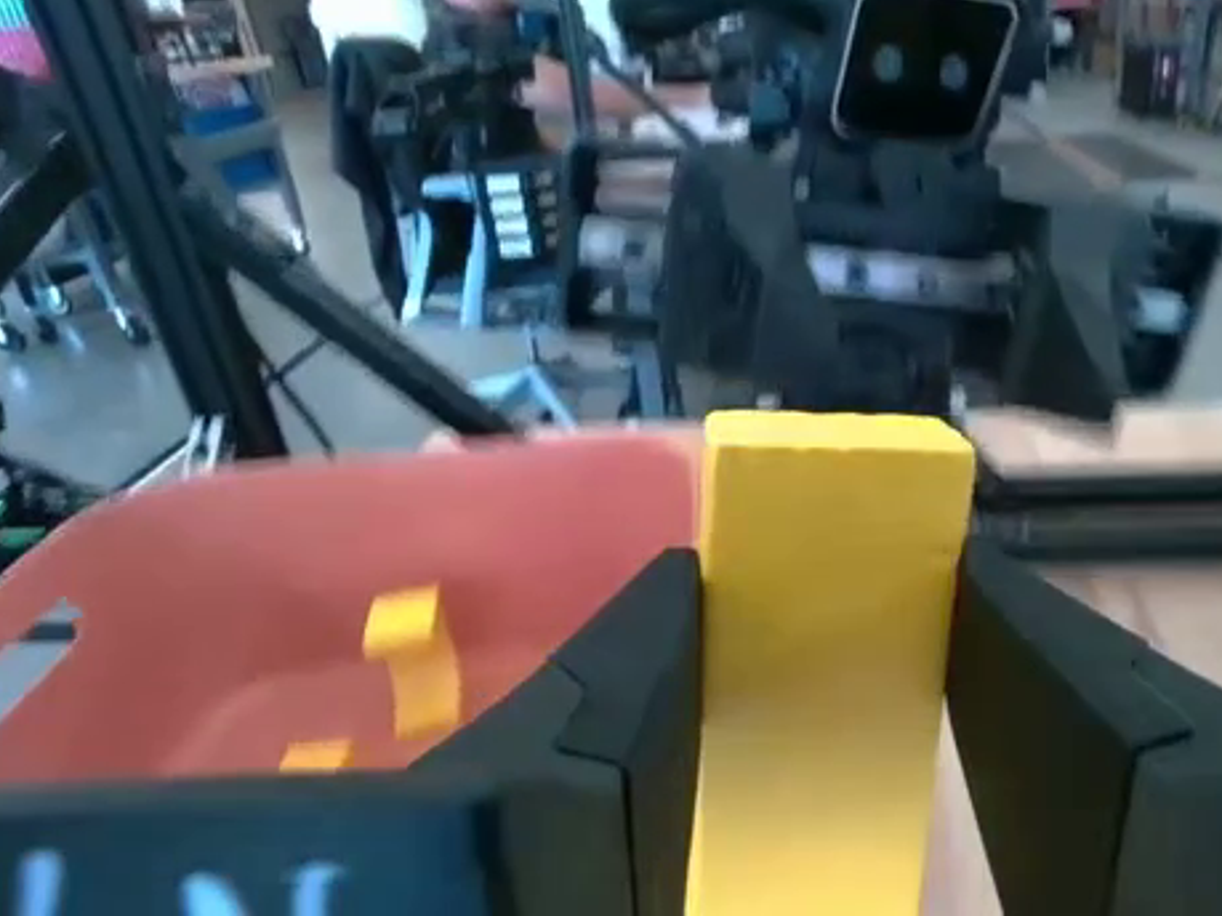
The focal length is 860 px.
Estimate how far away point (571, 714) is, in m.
0.06
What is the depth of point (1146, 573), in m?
0.46
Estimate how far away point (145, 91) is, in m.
0.41
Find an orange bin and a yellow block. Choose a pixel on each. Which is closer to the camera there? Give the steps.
Orange bin: pixel (224, 571), depth ~ 40.1 cm
Yellow block: pixel (834, 491), depth ~ 9.5 cm
Depths: 9.5 < 40.1
Answer: yellow block
